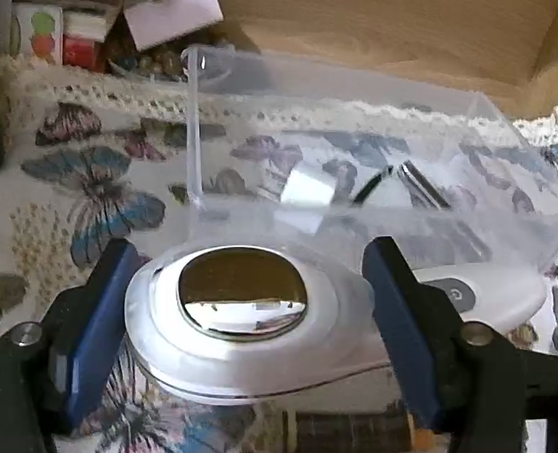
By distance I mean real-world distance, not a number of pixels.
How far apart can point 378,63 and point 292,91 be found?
0.525ft

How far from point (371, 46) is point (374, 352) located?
395 mm

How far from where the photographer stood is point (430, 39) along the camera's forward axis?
444mm

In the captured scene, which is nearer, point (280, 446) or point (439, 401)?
point (439, 401)

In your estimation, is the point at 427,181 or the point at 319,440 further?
the point at 427,181

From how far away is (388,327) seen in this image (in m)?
0.10

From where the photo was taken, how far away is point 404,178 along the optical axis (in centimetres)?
35.1

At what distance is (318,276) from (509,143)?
282mm

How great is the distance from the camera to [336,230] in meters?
0.21

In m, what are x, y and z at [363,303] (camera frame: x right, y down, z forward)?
(0.022, 0.021, 0.116)

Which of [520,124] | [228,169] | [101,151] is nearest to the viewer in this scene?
[101,151]

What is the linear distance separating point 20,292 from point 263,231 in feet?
0.42

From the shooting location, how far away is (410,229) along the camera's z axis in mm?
220

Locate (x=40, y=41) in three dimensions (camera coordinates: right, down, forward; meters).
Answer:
(-0.161, -0.118, 0.250)

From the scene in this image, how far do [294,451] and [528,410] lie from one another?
0.456 feet

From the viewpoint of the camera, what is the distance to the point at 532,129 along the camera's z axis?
0.47 metres

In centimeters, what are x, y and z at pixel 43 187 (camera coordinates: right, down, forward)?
(-14.3, -1.9, 24.6)

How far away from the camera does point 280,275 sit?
10.6cm

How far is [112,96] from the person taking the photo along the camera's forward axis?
29.7cm

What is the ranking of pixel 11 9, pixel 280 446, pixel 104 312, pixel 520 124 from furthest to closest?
pixel 520 124
pixel 11 9
pixel 280 446
pixel 104 312

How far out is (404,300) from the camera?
93mm

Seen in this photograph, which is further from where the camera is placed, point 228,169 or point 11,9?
point 228,169

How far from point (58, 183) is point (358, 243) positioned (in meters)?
0.18
